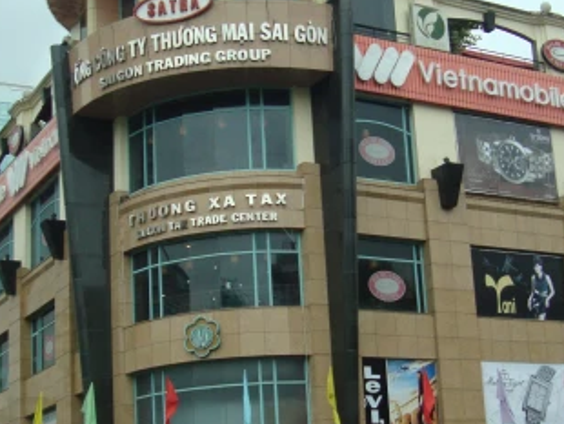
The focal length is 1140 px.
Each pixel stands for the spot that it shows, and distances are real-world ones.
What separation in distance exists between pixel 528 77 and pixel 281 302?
1129 centimetres

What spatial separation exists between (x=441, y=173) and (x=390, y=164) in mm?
1455

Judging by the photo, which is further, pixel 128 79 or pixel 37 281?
pixel 37 281

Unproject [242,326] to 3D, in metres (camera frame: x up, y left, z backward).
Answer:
(-2.96, 1.01, -29.35)

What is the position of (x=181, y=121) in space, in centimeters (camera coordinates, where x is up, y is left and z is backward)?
(253, 281, -3186)

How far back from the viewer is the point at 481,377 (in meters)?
31.2

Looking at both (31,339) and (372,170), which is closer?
(372,170)

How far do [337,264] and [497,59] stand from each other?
9924 mm

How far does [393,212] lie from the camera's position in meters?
31.5

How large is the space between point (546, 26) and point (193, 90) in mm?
12412

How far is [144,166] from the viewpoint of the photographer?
32275mm

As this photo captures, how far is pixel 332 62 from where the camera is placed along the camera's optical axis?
3103cm

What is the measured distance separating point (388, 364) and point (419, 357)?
3.40 feet

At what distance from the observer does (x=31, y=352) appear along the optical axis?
38.8m

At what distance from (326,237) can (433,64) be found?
6.64 meters

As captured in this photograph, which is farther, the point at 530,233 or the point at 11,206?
the point at 11,206

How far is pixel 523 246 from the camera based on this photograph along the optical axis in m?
33.3

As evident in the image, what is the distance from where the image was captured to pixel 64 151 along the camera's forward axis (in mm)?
32946

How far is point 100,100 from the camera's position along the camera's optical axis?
32.2m

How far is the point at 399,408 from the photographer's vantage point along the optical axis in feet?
98.4

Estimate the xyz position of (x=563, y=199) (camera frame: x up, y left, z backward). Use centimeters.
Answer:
(39, -859, -3459)
